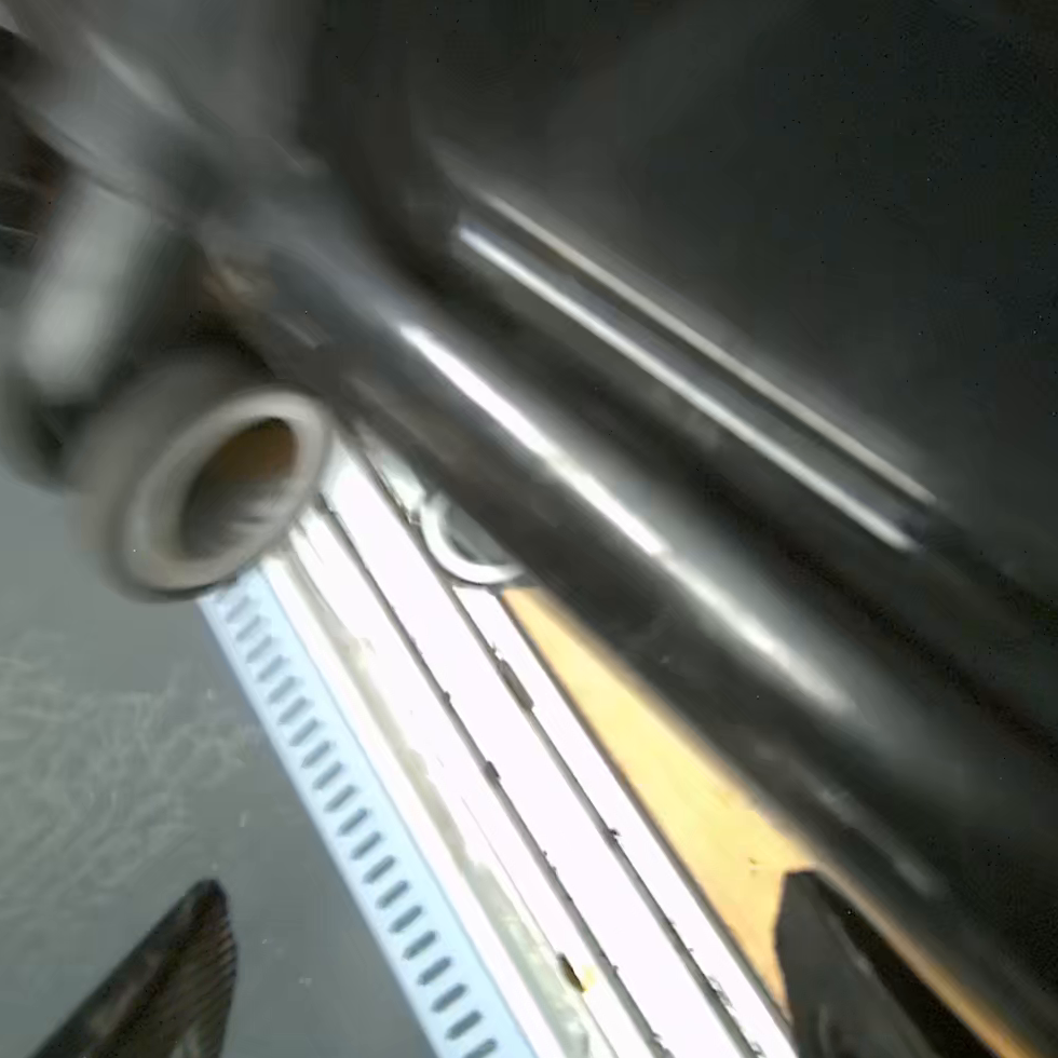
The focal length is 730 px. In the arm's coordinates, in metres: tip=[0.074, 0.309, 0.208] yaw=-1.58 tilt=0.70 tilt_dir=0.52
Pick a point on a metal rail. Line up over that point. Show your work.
Metal rail: at (395, 756)
Spot straight below the gripper: (689, 716)
Offset right in the picture ≈ -0.125 m
Offset up in the picture ≈ -0.023 m
Picture right, in the arm's axes = (cos(yaw), sin(yaw)) = (cos(-1.58), sin(-1.58)) = (-0.009, -1.000)
Picture up, in the arm's axes = (-sin(yaw), cos(yaw)) = (1.000, -0.009)
Move = offset right × picture right + offset up × picture up = -0.125 × (-0.009, -1.000) + (-0.023) × (1.000, -0.009) = (-0.022, 0.125) m
New position = tip + move = (0.074, 0.309) + (-0.022, 0.125) = (0.052, 0.434) m
Length of the move = √((-0.022)² + 0.125²) = 0.127 m
Already lined up (within 0.02 m)? 0.127 ≥ 0.02, so no
